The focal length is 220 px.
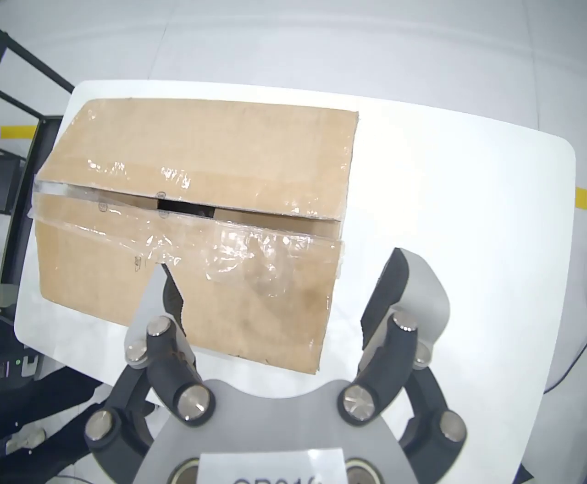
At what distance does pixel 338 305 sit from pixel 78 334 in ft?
1.511

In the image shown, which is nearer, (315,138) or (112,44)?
(315,138)

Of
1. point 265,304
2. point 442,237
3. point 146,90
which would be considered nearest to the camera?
point 265,304

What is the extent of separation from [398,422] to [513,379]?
7.51 inches

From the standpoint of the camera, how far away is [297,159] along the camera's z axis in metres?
0.188

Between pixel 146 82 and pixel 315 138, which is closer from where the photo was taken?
pixel 315 138

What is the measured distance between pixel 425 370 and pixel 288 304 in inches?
4.86

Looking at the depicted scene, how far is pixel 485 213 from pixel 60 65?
224.4 cm

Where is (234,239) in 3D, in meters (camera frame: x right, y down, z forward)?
(-0.045, -0.001, 0.194)

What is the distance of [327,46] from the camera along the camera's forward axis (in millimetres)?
1064

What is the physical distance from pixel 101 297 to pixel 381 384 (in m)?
0.260

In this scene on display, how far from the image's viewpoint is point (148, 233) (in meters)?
0.204

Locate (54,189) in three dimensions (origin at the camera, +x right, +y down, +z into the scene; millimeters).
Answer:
(-237, -56, 215)

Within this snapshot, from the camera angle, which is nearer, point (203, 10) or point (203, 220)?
point (203, 220)

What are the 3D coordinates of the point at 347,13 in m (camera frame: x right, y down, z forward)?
(0.345, -1.240, 1.083)

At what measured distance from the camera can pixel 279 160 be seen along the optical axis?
0.188m

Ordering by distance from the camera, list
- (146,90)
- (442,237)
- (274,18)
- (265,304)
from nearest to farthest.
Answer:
(265,304) → (442,237) → (146,90) → (274,18)

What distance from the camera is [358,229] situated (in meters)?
0.350

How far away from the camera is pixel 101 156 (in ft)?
0.686

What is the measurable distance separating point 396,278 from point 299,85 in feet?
4.078

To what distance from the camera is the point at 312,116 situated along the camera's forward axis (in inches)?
8.02

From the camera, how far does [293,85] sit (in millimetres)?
1051

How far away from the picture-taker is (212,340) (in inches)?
7.96
